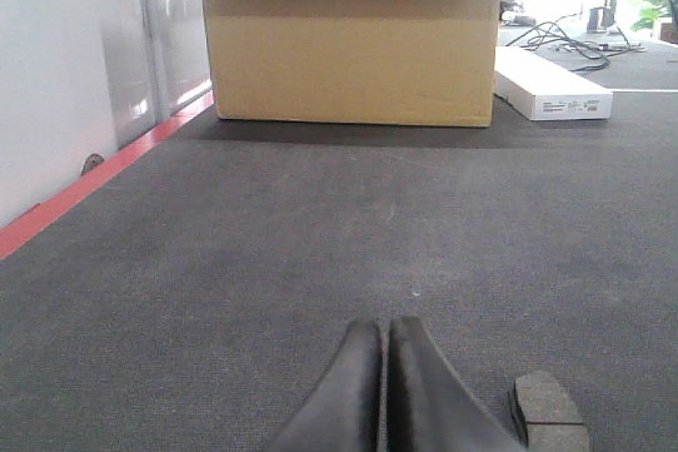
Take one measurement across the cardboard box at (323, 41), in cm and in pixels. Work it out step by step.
True size ≈ 44.6 cm
Edge pixels: (207, 39), (494, 45)
Size in pixels = sqrt((494 - 207)^2 + (45 - 39)^2) = 287 px
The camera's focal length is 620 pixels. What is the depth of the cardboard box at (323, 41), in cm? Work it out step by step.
Distance from the camera = focal length * true size / size in pixels = 620 * 44.6 / 287 = 96.3 cm
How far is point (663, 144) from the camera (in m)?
0.917
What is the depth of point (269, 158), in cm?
84.6
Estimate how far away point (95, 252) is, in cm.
57.2
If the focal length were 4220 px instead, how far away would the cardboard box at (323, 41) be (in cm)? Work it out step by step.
Distance from the camera = focal length * true size / size in pixels = 4220 * 44.6 / 287 = 655.8 cm
